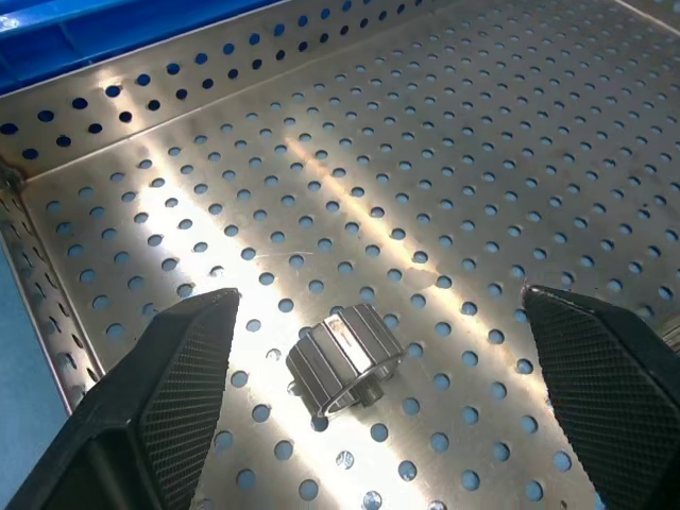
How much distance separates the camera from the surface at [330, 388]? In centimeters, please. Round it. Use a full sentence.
The range from the camera to the surface at [330, 388] is 14 centimeters.
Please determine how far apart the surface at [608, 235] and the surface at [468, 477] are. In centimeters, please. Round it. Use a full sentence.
From the surface at [608, 235] to the surface at [468, 477] it is 14 centimeters.
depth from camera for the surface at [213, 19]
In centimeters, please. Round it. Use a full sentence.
Seen from the camera, the surface at [213, 19] lies at a depth of 23 centimeters.
